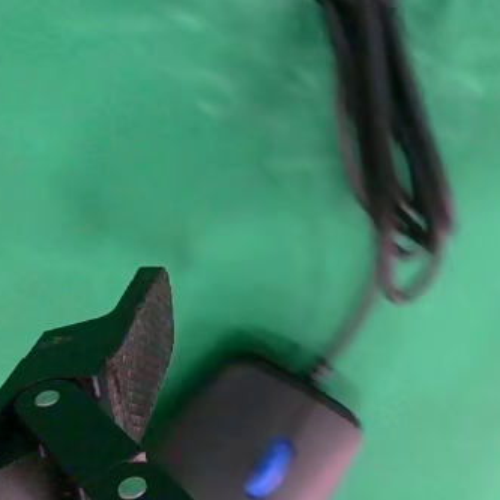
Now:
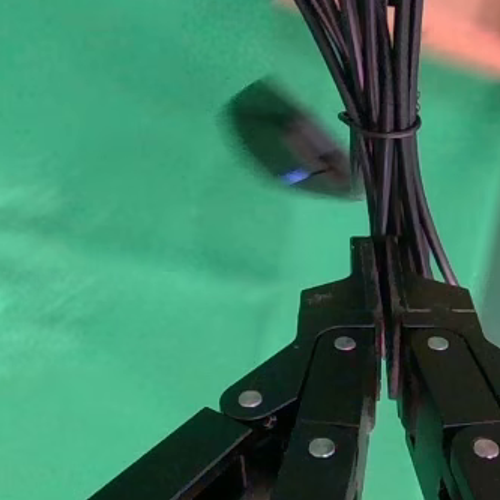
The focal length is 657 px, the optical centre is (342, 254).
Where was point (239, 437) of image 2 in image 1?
on the gripper
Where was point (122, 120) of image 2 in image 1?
out of view
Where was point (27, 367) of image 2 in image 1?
out of view
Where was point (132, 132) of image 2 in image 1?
out of view
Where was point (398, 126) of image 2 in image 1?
moved
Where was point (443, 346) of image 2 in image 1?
on the gripper
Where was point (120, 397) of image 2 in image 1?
out of view
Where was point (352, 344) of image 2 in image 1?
on the gripper
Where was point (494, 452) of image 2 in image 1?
on the gripper
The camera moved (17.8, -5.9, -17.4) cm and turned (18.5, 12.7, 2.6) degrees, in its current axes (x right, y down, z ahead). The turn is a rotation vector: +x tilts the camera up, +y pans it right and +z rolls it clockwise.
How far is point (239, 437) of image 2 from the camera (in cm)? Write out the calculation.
Same point in image 1: it moves with the camera, so can't triangulate
Depth ≈ 9.4 cm
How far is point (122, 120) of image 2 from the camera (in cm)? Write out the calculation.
Same point in image 1: out of view, so can't triangulate
Depth ≈ 36.0 cm
